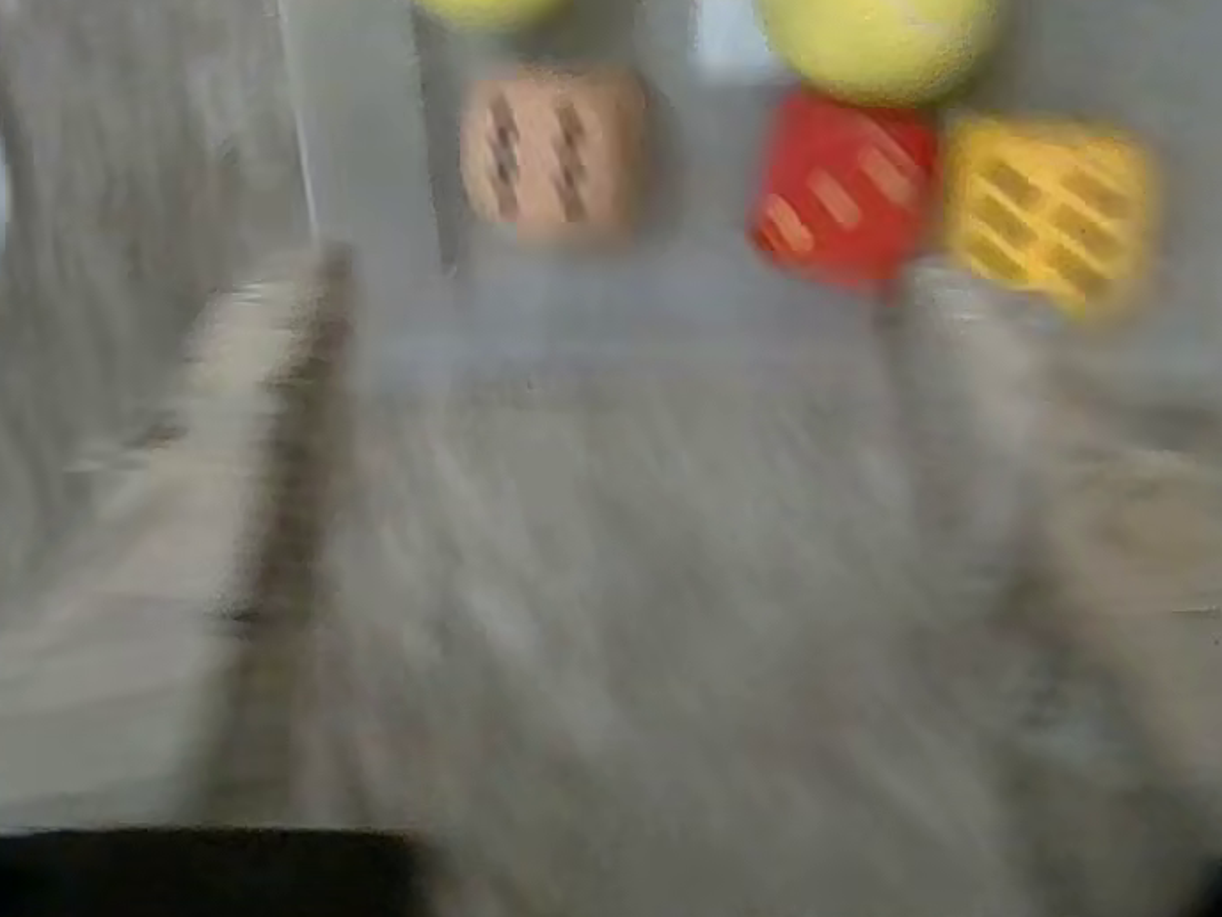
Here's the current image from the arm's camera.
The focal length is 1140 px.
Let's figure out how wide the yellow die at (1050,214) is. Measure in meters. A rough figure will do.
Answer: roughly 0.05 meters
